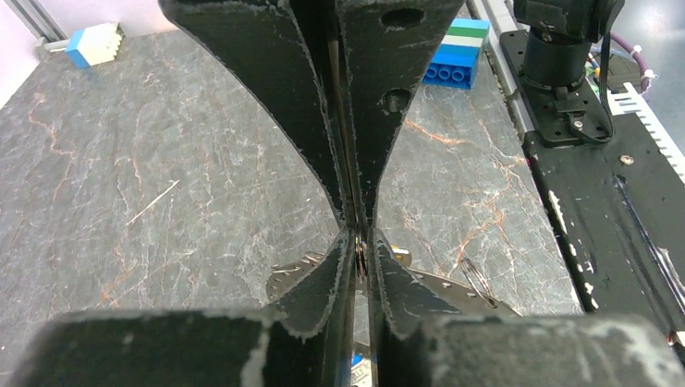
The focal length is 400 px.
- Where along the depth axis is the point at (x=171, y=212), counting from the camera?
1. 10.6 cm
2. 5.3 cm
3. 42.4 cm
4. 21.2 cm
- 3.
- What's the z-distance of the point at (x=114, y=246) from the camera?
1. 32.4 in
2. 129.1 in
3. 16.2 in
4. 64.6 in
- 3.
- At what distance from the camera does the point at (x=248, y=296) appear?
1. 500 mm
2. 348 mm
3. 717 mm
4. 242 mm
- 2.
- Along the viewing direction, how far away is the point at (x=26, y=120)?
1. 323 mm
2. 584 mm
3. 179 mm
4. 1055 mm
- 2.
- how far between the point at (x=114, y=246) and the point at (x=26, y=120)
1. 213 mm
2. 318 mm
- 2.
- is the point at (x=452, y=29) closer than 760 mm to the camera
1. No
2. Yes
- 2.
